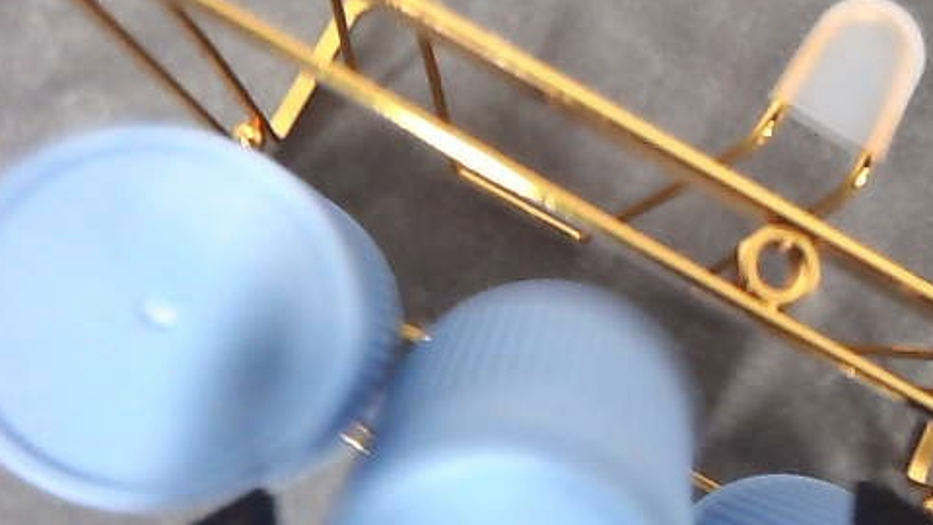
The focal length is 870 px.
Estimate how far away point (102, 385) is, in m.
0.125
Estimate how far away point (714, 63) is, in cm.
28.6
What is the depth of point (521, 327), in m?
0.154
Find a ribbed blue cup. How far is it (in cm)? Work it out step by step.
Pixel: (168, 321)
Edge pixels: (37, 485), (273, 163)
Size in the image = sqrt((273 - 37)^2 + (485 - 163)^2) = 399 px
Physical size ≈ 5.5 cm
Depth = focal length * physical size / size in the image = 870 * 5.5 / 399 = 12.0 cm
